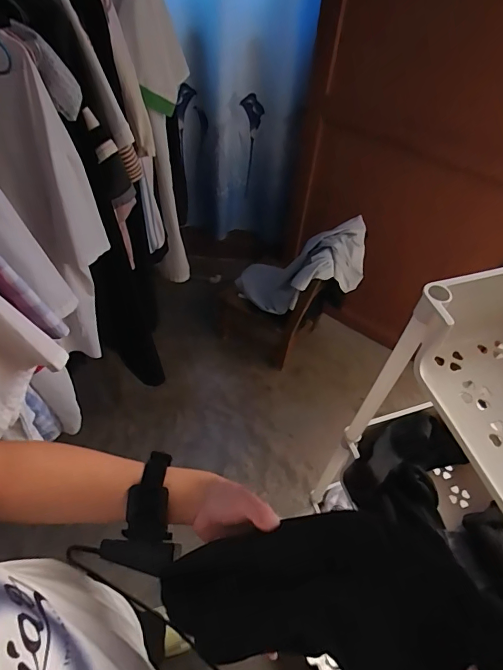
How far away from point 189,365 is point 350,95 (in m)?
1.047

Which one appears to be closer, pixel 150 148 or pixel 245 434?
pixel 150 148

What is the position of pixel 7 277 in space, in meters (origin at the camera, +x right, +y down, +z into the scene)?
(-0.288, -0.067, 0.494)

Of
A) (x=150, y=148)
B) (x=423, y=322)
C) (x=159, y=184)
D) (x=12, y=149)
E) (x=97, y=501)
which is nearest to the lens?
(x=423, y=322)

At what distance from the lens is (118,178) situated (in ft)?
2.457

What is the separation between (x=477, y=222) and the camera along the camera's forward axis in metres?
1.185

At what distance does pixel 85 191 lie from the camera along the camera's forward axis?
671 millimetres

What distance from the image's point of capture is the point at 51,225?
699 mm

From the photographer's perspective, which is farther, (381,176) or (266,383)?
(266,383)

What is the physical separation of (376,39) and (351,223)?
465mm

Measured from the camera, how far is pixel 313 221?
157.1cm

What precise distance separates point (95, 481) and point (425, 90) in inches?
48.44

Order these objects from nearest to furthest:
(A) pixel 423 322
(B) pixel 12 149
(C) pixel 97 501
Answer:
(A) pixel 423 322, (C) pixel 97 501, (B) pixel 12 149

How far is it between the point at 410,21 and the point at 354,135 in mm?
323

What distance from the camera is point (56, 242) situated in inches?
28.56

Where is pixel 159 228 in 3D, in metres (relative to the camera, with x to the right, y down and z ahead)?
(-0.265, -0.308, 1.214)

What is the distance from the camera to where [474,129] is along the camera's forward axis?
3.653ft

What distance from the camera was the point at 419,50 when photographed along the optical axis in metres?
1.058

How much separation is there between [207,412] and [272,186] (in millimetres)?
892

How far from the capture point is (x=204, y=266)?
1991mm

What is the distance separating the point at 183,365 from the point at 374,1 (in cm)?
123.5

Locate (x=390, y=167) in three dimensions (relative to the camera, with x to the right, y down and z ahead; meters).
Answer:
(0.425, -0.514, 1.288)

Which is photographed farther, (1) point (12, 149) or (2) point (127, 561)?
(1) point (12, 149)
